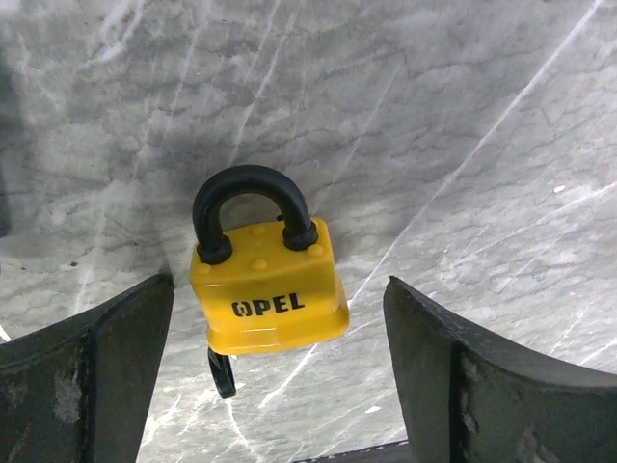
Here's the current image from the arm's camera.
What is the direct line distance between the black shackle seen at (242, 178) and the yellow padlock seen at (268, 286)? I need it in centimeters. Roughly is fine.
3
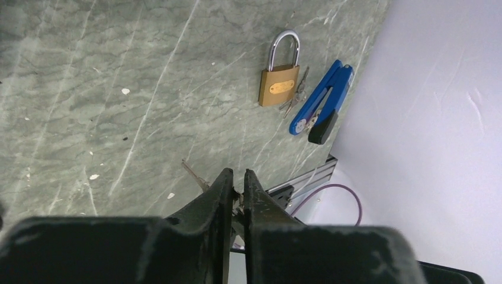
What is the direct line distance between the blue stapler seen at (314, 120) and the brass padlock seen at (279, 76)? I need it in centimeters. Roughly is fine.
14
